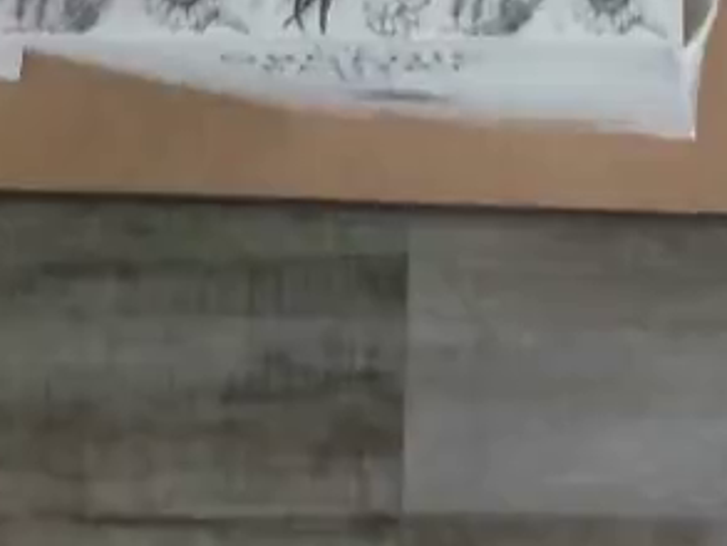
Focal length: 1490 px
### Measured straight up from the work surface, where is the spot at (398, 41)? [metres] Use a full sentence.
The spot at (398, 41) is 0.177m above the work surface.

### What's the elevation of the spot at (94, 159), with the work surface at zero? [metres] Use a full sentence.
Measured up from the work surface, the spot at (94, 159) is at 0.000m.

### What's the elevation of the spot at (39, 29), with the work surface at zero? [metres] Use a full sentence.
Measured up from the work surface, the spot at (39, 29) is at 0.181m.

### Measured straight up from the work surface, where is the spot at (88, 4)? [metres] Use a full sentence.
The spot at (88, 4) is 0.183m above the work surface.

